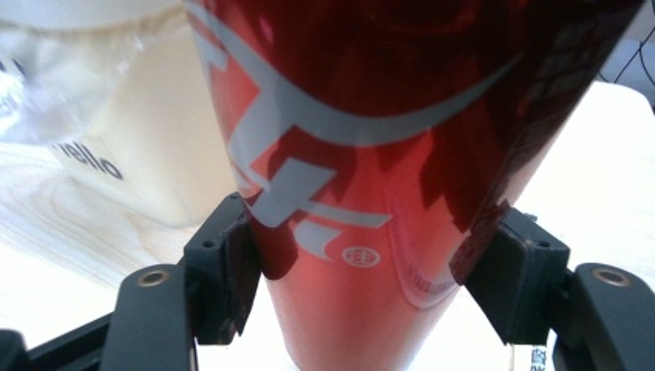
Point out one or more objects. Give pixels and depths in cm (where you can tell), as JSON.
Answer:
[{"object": "can", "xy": [371, 155]}, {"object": "tub", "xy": [132, 130], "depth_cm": 16.3}]

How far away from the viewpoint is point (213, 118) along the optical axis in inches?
7.52

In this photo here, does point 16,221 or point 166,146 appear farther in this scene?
point 16,221

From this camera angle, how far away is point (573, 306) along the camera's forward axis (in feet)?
0.206

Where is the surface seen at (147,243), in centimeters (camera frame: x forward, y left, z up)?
(21.4, 11.5, -3.7)

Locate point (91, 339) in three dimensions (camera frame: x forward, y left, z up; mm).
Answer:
(59, 41, -27)

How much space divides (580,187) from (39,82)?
0.333 metres

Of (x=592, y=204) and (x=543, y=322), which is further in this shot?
(x=592, y=204)

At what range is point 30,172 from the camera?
0.261m

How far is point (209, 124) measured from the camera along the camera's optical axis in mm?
190

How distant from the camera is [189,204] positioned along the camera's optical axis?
209mm

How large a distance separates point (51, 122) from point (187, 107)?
2.41 inches

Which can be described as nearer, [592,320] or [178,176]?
[592,320]

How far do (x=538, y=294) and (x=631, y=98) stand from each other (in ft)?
1.269

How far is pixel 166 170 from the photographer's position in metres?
0.186

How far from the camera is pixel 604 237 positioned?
21.6cm

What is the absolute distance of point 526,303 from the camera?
0.233ft
